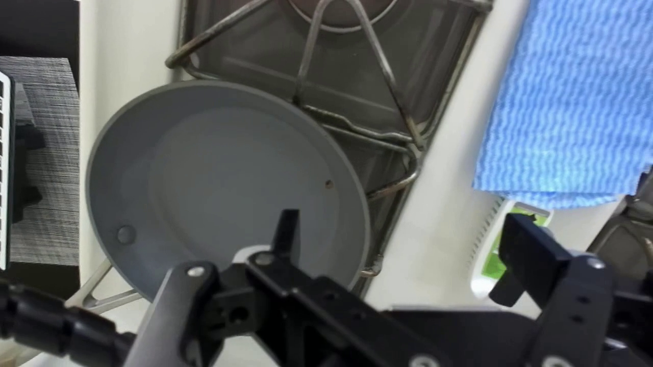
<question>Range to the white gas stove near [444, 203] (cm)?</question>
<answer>33.0 cm</answer>
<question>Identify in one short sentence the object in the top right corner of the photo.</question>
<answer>It is a blue cloth with a wavy striped pattern.</answer>
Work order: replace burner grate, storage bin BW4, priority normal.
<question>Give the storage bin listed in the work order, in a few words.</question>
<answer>Bin BW4</answer>
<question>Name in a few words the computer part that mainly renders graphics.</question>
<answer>The graphics card (GPU)</answer>
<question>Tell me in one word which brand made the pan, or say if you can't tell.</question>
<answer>Unknown</answer>
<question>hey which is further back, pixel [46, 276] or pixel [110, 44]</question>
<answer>pixel [46, 276]</answer>
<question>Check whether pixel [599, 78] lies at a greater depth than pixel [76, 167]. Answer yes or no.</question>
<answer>no</answer>
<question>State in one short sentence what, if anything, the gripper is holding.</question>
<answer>The gripper doesn't appear to be holding anything.</answer>
